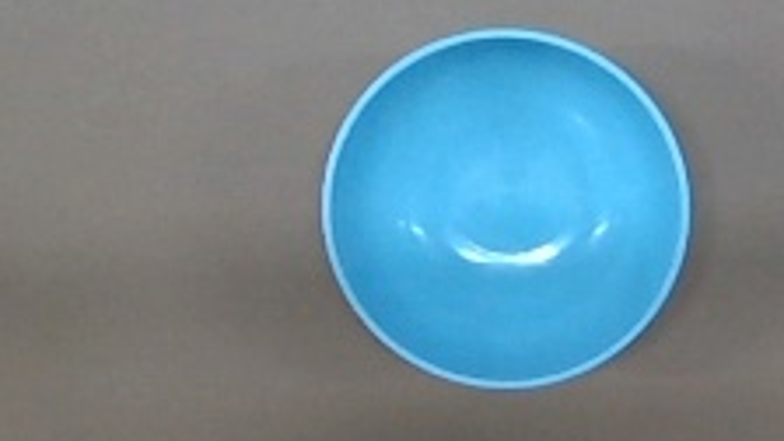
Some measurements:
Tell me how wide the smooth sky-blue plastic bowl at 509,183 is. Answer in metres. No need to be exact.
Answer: Around 0.14 m.
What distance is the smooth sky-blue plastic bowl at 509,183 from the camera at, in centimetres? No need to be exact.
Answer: Around 54 cm.
